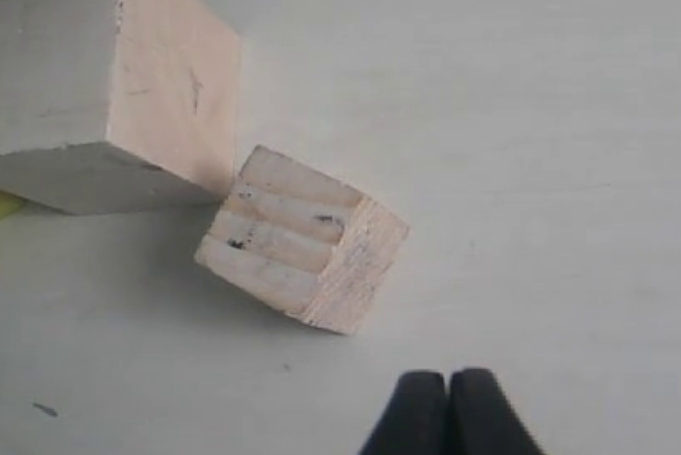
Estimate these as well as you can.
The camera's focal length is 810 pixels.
The off-center distance of the smallest pale cube near column 301, row 240 from the gripper centerline is 0.047 m left.
Pointing the fingers straight at the big pale block near column 88, row 103 calls for a shift of 0.122 m left and 0.006 m up.
The forward offset of the smallest pale cube near column 301, row 240 from the gripper's fingertips along the gripper's pointing direction is 0.163 m.
To be level with the big pale block near column 88, row 103, the gripper must still advance 0.184 m.
